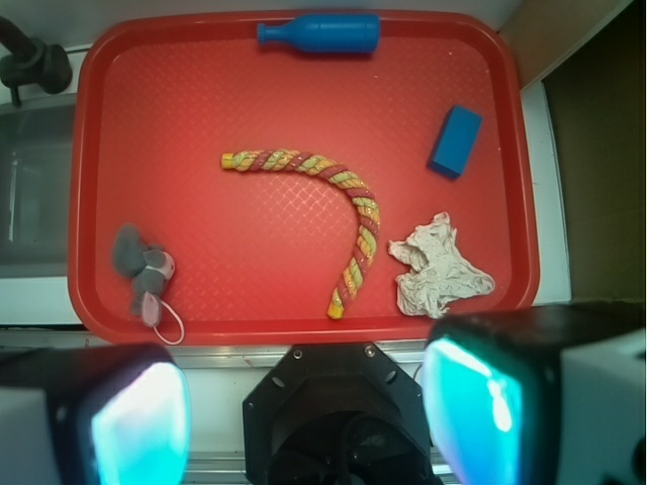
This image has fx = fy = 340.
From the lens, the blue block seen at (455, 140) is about 0.29 m away.
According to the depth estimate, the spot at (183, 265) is 0.29 m from the camera.
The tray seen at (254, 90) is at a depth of 0.30 m.
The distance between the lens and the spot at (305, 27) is 0.29 m.
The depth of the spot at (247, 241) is 0.29 m.
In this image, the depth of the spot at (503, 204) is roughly 0.30 m.
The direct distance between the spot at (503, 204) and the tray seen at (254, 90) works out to 0.25 m.
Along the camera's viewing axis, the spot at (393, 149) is 0.30 m out.
